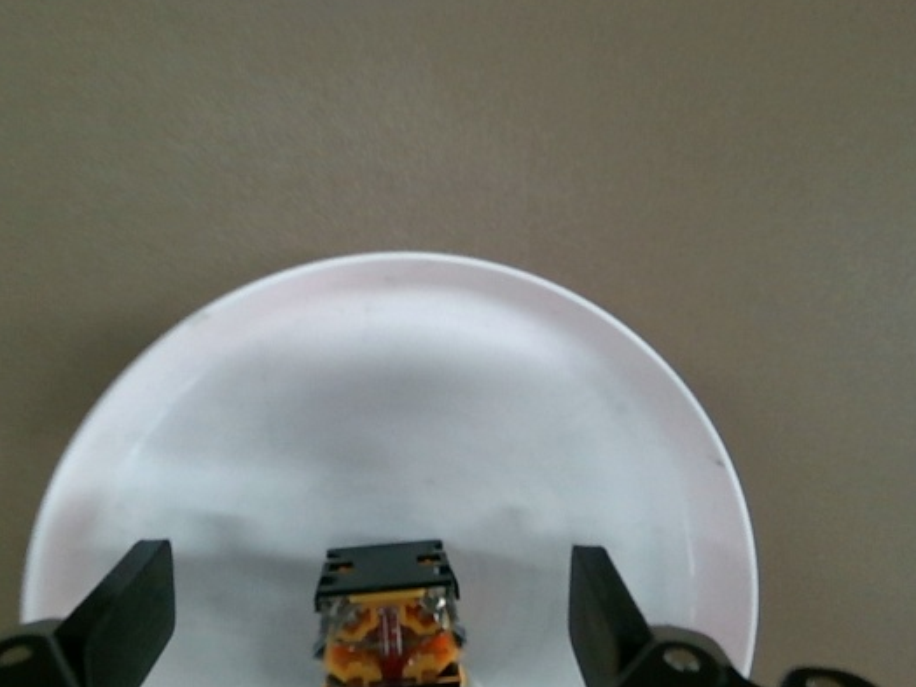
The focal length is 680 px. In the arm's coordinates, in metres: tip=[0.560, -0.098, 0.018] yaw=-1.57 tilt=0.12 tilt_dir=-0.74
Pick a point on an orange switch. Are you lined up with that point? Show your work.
Orange switch: at (387, 637)
Going straight down, the gripper lands at: (377, 552)
Error right in the image ≈ 0.002 m
Error up in the image ≈ -0.013 m
Image right, in the arm's axes = (cos(yaw), sin(yaw)) = (cos(-1.57), sin(-1.57)) = (0.001, -1.000)
Image up, in the arm's axes = (-sin(yaw), cos(yaw)) = (1.000, 0.001)
Move = error right * image right + error up * image up = 0.002 * (0.001, -1.000) + (-0.013) * (1.000, 0.001) = (-0.013, -0.002) m
Goal = tip + move = (0.560, -0.098) + (-0.013, -0.002) = (0.547, -0.100) m
Length of the move = sqrt((-0.013)^2 + (-0.002)^2) = 0.013 m
Lined up (within 0.02 m)? 0.013 < 0.02, so yes
